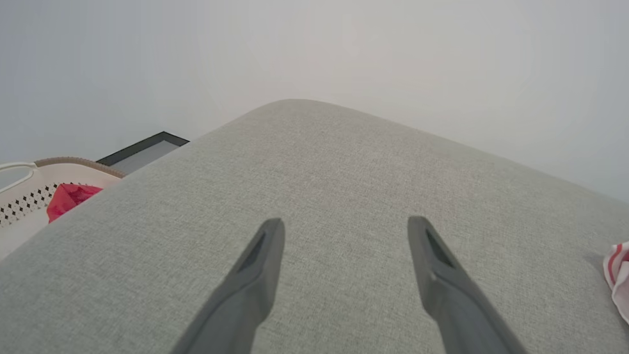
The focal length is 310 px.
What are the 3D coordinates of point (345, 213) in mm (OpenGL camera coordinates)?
(28, -33, -278)

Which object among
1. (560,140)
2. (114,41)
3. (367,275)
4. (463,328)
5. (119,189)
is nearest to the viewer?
(463,328)

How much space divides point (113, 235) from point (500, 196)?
14.44 inches

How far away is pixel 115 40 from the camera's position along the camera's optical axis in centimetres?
81.0

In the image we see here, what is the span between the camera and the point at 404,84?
0.669m

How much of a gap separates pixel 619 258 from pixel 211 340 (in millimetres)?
326

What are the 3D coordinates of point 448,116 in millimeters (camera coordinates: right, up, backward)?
(290, 131, -658)

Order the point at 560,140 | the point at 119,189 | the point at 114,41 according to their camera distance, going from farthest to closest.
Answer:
the point at 114,41
the point at 560,140
the point at 119,189

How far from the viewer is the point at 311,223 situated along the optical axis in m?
0.265

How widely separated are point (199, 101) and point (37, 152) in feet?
1.259

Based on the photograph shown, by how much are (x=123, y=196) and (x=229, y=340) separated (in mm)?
269

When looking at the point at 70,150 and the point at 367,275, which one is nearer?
the point at 367,275

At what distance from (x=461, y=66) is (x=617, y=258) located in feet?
1.561

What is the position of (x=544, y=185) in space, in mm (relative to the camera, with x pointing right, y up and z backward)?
(296, -10, -369)

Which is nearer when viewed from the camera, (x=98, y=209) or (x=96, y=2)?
(x=98, y=209)

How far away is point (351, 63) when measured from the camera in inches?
27.55

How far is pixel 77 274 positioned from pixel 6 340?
5.0cm

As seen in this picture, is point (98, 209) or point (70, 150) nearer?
point (98, 209)

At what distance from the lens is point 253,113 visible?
1.575 feet

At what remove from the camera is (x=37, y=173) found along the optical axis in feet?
2.113

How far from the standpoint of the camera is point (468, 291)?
0.069 metres

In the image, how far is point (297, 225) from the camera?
0.262 m

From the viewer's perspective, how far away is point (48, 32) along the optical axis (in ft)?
2.226
